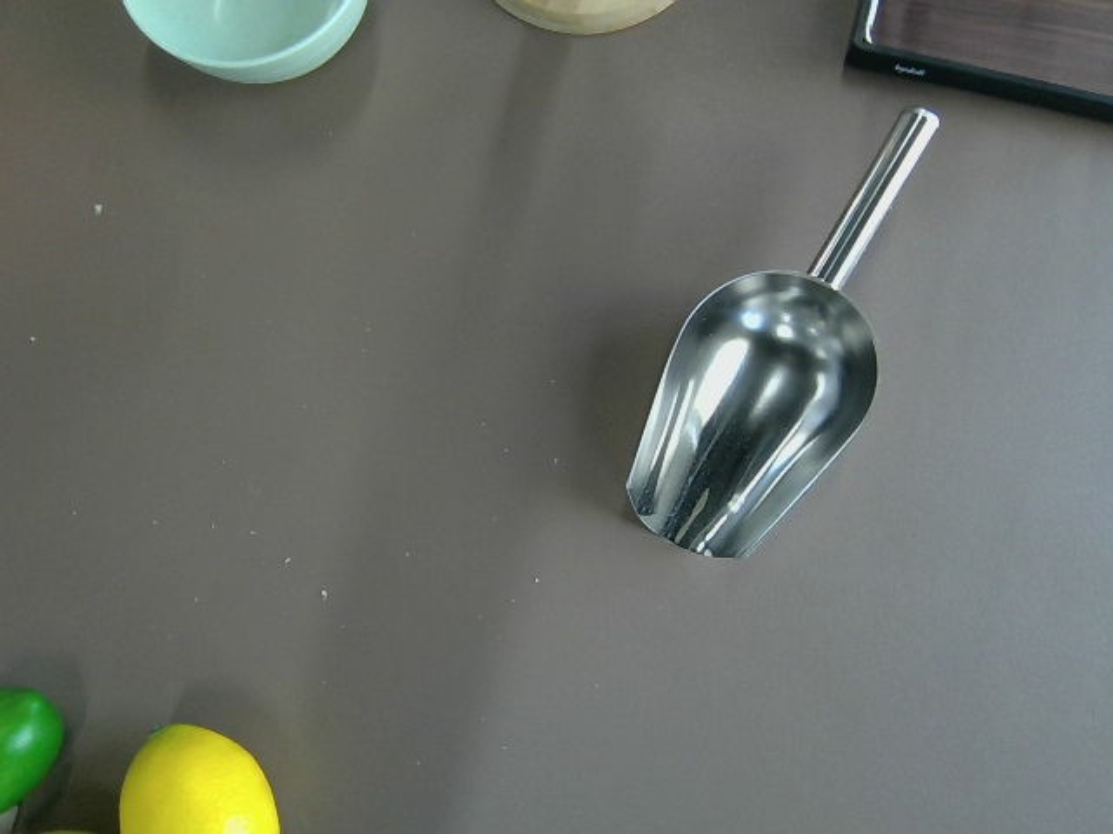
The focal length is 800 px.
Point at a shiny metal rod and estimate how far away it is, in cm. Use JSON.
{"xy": [913, 129], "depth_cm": 38.2}
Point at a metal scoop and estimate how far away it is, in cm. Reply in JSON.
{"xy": [767, 386], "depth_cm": 40.8}
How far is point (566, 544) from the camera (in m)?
0.427
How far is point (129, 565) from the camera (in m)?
0.437
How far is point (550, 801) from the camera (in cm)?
41.3
